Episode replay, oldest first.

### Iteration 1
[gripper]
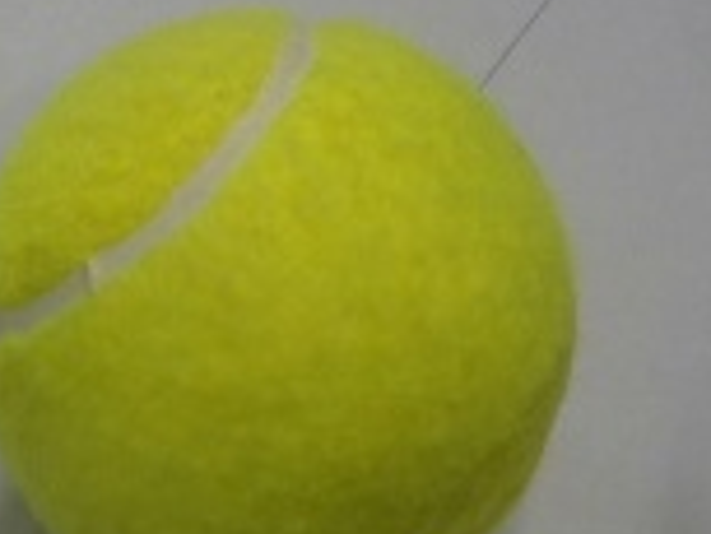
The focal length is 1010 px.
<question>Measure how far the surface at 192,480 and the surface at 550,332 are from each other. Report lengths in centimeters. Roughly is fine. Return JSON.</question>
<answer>{"estimate_cm": 4}</answer>

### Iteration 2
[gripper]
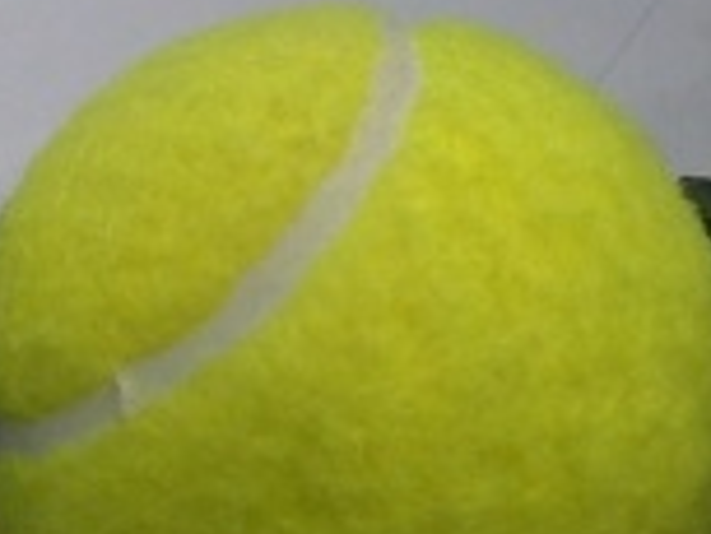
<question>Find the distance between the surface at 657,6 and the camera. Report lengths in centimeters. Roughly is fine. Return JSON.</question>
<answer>{"estimate_cm": 36}</answer>
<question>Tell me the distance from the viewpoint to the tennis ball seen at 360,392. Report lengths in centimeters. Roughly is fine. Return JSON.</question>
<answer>{"estimate_cm": 7}</answer>
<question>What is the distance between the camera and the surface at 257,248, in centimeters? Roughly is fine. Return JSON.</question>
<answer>{"estimate_cm": 7}</answer>
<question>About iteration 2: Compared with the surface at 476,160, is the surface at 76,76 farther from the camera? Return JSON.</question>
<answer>{"estimate": true}</answer>

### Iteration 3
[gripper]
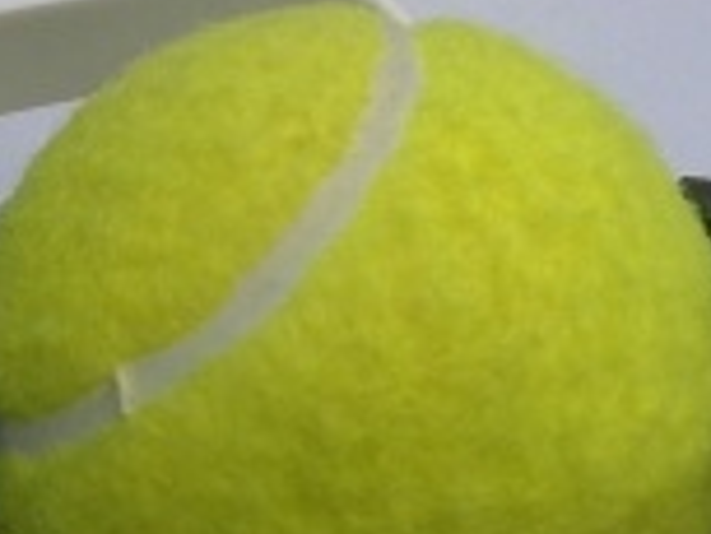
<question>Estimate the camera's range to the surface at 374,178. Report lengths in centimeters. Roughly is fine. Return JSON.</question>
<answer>{"estimate_cm": 7}</answer>
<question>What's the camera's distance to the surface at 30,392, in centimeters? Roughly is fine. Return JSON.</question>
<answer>{"estimate_cm": 8}</answer>

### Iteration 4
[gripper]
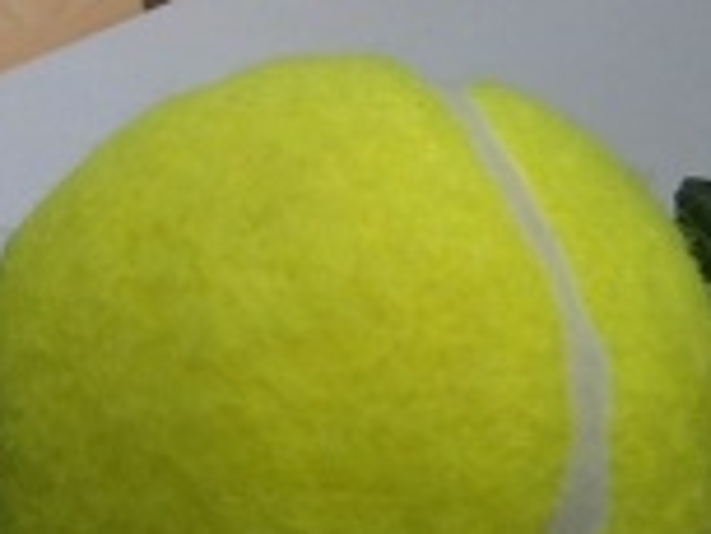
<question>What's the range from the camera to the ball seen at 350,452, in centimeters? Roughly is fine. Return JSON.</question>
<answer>{"estimate_cm": 7}</answer>

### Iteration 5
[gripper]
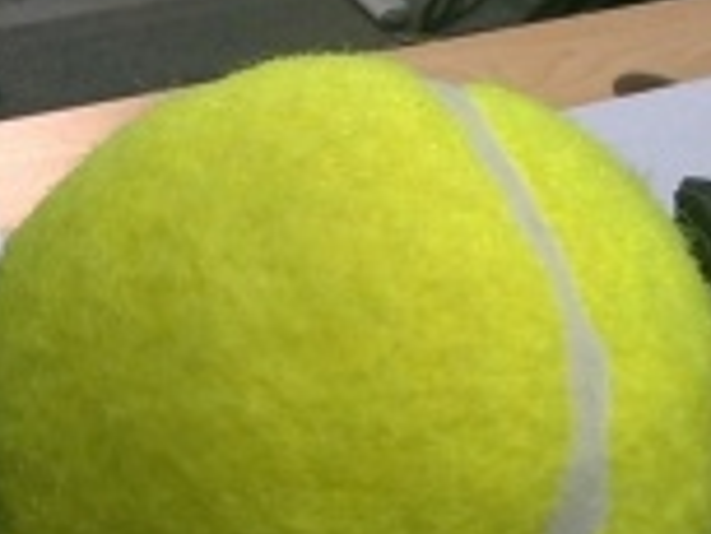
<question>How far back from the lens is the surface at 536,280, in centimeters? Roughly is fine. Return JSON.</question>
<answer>{"estimate_cm": 8}</answer>
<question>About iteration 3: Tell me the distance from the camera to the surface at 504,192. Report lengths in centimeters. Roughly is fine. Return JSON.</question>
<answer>{"estimate_cm": 8}</answer>
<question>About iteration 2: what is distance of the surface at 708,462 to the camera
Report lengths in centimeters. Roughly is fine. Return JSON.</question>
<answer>{"estimate_cm": 8}</answer>
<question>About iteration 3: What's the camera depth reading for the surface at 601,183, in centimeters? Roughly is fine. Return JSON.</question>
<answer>{"estimate_cm": 8}</answer>
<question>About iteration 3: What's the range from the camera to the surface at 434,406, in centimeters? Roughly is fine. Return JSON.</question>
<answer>{"estimate_cm": 7}</answer>
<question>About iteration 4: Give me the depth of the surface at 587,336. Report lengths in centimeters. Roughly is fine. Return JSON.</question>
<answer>{"estimate_cm": 8}</answer>
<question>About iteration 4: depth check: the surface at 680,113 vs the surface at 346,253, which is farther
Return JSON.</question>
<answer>{"estimate": "surface at 680,113"}</answer>
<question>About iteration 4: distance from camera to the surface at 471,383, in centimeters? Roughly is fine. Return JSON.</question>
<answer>{"estimate_cm": 7}</answer>
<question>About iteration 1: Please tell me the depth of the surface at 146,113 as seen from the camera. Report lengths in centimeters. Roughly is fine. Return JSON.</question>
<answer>{"estimate_cm": 9}</answer>
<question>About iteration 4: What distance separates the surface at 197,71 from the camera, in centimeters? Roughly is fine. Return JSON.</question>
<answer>{"estimate_cm": 44}</answer>
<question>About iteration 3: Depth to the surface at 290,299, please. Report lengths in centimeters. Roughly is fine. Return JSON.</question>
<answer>{"estimate_cm": 7}</answer>
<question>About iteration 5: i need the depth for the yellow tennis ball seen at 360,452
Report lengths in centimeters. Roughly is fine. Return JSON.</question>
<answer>{"estimate_cm": 7}</answer>
